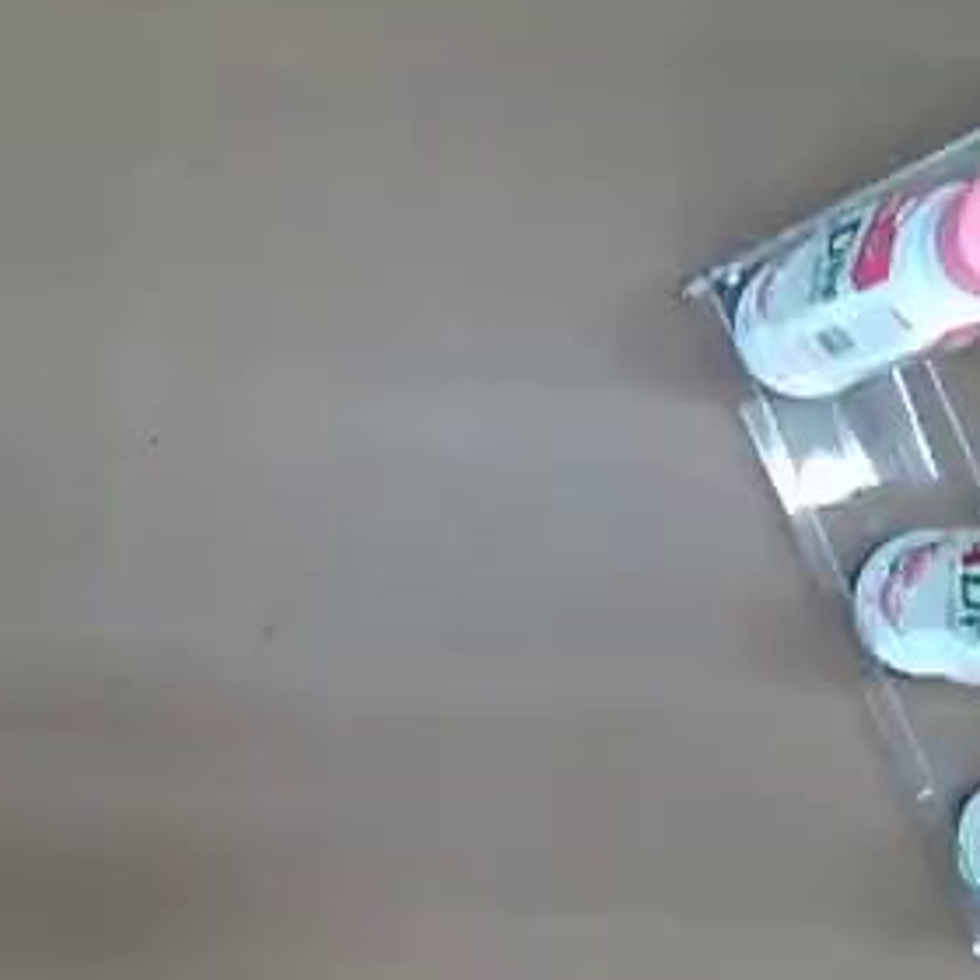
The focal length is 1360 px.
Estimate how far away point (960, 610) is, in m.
0.529
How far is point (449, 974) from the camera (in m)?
0.640
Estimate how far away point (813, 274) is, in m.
0.524
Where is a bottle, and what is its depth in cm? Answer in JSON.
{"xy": [901, 274], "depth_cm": 46.4}
